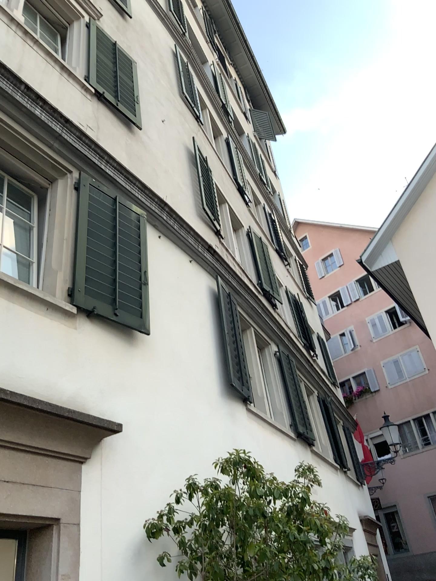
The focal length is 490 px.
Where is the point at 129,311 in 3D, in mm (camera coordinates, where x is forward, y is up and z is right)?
(3947, -178, -725)

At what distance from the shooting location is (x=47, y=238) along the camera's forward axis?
3.82 metres

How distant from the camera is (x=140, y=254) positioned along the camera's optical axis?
4.47 meters

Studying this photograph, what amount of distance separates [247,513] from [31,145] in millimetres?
3185

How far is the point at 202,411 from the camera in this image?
4.63 meters

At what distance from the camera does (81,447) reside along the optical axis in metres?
3.03

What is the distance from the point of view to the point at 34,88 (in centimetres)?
414

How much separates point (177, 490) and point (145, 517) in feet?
1.44

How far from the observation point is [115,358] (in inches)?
146

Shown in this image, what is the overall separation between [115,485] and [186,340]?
179 cm

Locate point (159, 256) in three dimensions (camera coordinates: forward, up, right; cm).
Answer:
(487, 33, -60)

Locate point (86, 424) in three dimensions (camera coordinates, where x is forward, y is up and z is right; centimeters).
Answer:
(306, -85, -83)

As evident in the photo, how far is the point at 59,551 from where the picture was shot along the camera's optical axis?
2705mm

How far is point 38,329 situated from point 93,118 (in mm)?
2580

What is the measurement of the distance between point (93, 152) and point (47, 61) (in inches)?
40.3

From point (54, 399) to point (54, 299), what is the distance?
0.74 metres

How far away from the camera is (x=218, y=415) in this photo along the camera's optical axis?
16.1ft

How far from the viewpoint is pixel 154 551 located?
10.6ft
